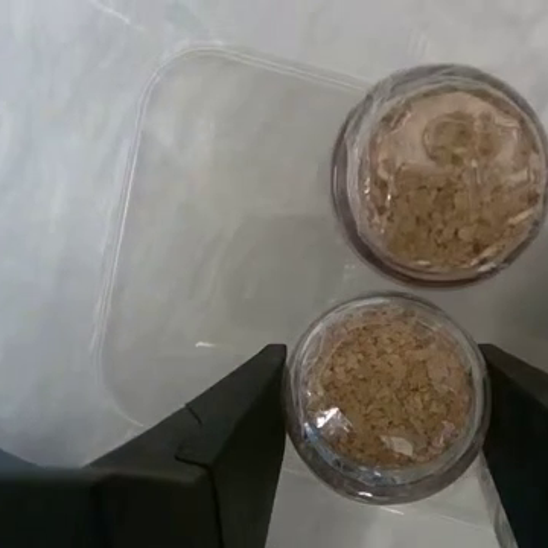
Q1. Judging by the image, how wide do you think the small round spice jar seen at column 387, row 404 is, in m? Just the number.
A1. 0.036

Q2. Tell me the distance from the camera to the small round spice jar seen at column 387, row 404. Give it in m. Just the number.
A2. 0.083

